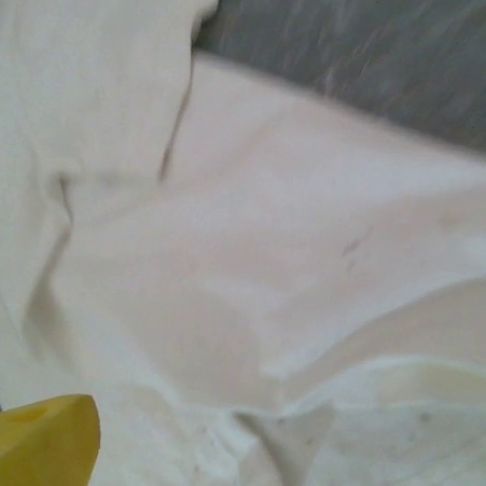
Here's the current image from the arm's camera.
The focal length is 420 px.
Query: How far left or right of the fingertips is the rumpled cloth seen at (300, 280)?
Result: right 0.2 centimeters
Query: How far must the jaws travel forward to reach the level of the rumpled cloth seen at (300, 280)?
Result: 8.2 centimeters
